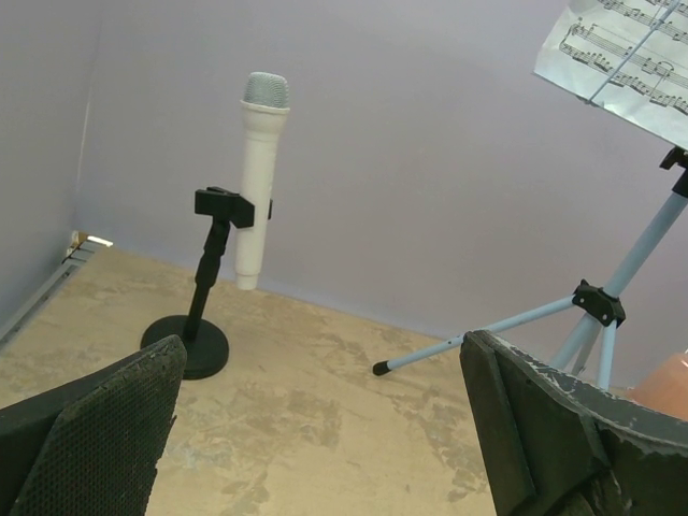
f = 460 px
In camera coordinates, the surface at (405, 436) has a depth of 608 millimetres.
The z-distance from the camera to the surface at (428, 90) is 683 millimetres.
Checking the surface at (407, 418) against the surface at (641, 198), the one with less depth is the surface at (407, 418).
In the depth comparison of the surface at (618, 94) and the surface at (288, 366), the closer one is the surface at (618, 94).
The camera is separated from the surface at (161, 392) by 129 millimetres.
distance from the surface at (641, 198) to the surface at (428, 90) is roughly 420 millimetres
